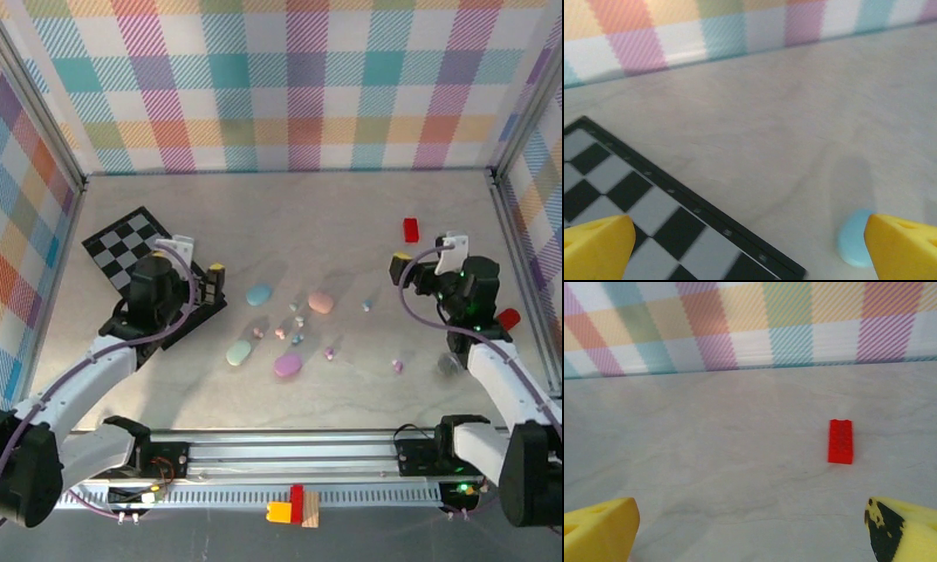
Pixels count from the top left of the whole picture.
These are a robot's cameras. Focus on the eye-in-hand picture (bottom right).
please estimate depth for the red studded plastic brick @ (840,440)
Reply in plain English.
From the viewpoint of this photo, the red studded plastic brick @ (840,440) is 30.7 cm away.

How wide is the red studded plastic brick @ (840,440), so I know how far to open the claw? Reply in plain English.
Width-wise, the red studded plastic brick @ (840,440) comes in at 3.0 cm.

